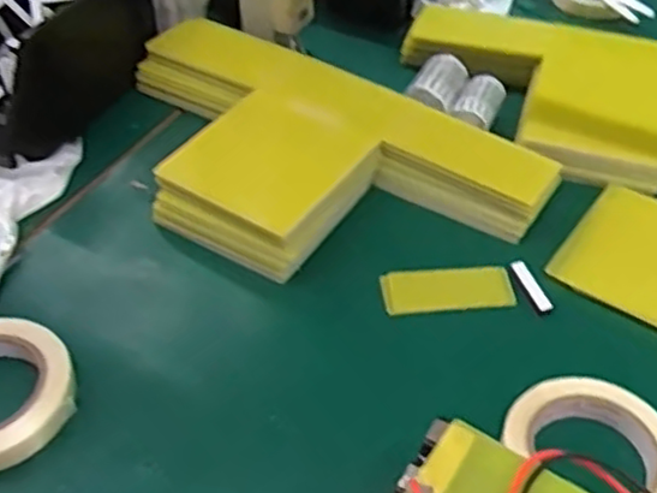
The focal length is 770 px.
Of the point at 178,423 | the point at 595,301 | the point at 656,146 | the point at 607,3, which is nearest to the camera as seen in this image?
the point at 178,423

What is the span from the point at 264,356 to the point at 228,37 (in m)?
0.352

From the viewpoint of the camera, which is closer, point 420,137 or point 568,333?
point 568,333

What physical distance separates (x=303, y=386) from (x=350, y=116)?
28.8 centimetres

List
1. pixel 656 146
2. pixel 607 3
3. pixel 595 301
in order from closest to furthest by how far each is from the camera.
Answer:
pixel 595 301
pixel 656 146
pixel 607 3

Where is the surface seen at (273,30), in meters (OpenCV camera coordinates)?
(-0.058, -0.226, 0.815)

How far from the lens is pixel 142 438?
1.705 feet

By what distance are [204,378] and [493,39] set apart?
19.10 inches

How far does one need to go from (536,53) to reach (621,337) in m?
0.351

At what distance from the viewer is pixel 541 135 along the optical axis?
0.720 meters

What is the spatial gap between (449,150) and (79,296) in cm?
34.8

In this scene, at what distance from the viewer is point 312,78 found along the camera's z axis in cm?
74.6

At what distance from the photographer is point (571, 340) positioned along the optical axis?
577mm

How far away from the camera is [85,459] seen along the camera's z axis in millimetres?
498

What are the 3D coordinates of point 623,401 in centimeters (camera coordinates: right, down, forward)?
(19.9, 10.4, 51.3)

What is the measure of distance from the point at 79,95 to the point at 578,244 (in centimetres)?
48.7

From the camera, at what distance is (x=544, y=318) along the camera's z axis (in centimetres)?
59.5

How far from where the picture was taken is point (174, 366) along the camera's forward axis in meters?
0.573

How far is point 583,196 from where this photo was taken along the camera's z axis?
2.264 ft

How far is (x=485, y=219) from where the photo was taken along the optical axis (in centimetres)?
65.3

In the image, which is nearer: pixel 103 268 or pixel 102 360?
pixel 102 360

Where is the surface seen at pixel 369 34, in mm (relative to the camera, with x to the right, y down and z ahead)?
(48, -250, 910)

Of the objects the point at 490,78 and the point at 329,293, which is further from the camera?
the point at 490,78
